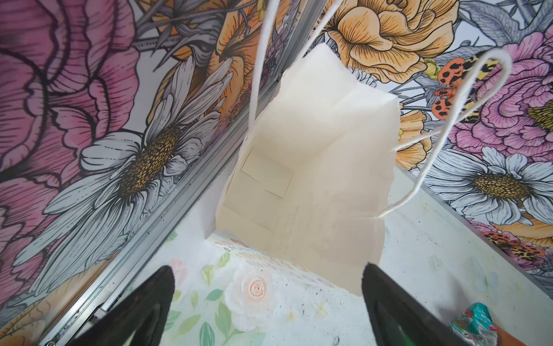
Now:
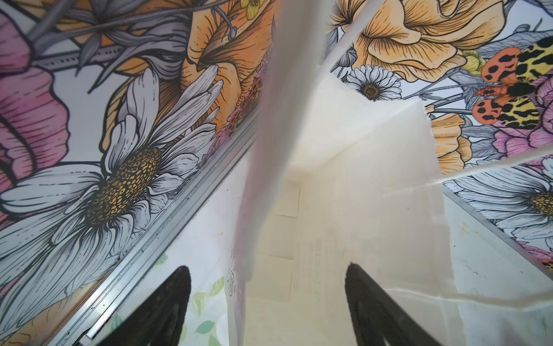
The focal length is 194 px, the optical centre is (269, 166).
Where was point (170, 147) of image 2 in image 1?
[187, 129]
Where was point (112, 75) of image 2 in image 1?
[169, 58]
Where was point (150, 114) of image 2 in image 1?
[182, 95]
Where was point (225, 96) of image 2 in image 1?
[232, 87]
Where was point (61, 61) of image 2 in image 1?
[146, 44]
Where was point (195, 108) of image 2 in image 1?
[210, 95]
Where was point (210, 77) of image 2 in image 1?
[225, 68]
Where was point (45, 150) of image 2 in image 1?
[117, 116]
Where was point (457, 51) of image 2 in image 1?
[420, 58]
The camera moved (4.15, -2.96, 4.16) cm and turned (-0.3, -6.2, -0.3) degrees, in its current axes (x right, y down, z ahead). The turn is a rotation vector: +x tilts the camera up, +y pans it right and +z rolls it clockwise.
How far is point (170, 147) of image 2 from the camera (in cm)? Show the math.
Match in image 1: (187, 129)
Lens distortion: small
Corrected for the turn = (187, 129) rotated by (0.3, 6.2, 0.3) degrees = (211, 129)
Disparity in x = 211 - 170 = 41 px
Pixels from centre = 211 - 269 = -58 px
Depth = (focal length × move right - pixels from centre × move ahead) / disparity = (194 × 4.15 - (-58) × 4.16) / 41 = (805.1 - (-241.28)) / 41 = 1046.38 / 41 = 25.5 cm
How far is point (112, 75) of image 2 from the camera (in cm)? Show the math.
Match in image 1: (169, 58)
Lens distortion: small, but non-square pixels can throw off triangulation
Estimated depth ≈ 13.4 cm
